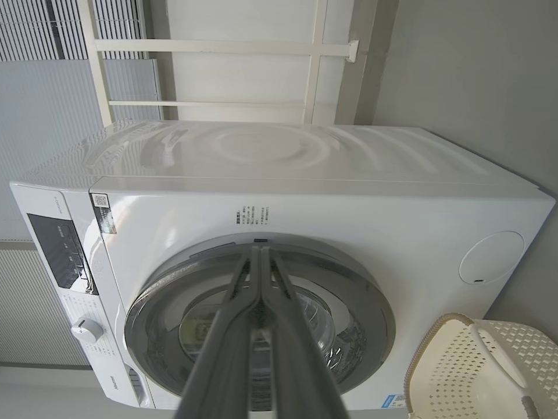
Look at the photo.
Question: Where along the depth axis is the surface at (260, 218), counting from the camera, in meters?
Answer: 0.402

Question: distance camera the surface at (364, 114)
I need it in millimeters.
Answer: 980

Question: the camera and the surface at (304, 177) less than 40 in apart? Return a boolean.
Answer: true

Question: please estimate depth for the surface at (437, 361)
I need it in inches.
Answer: 21.7

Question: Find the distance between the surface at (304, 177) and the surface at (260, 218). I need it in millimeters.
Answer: 98

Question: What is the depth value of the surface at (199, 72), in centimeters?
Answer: 101.5

